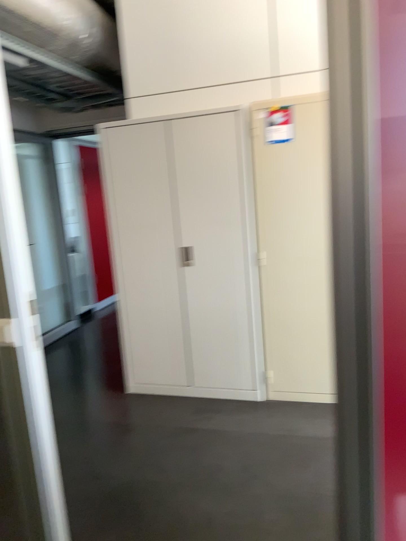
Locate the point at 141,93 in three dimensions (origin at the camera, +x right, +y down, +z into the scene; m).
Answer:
(-0.47, -1.33, 3.41)

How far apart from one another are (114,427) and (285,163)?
1923mm

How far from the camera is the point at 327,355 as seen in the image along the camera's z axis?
286 centimetres

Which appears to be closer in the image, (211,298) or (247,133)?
(247,133)

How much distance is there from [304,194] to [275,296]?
2.17 feet

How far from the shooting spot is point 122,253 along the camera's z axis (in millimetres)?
3090

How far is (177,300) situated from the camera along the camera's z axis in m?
3.05

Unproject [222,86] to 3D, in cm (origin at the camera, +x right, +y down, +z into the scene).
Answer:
(13, -130, 322)

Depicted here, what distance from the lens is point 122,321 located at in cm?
317

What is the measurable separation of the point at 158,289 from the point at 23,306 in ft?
5.59

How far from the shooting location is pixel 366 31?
98 centimetres

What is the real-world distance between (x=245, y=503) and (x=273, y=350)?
3.60 feet

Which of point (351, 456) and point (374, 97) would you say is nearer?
point (374, 97)

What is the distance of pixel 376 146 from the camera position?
1073mm

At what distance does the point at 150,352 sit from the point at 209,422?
0.69m

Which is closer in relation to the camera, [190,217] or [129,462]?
[129,462]

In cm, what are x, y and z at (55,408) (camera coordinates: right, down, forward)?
(-102, 95, 308)

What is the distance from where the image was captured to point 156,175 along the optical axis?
294 cm

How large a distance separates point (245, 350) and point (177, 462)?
0.88 m

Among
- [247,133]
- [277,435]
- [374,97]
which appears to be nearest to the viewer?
[374,97]

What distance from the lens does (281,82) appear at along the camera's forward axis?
3.12 meters

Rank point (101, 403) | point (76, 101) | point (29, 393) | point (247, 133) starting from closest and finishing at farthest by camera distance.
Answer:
point (29, 393), point (247, 133), point (101, 403), point (76, 101)

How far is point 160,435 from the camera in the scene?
8.66ft
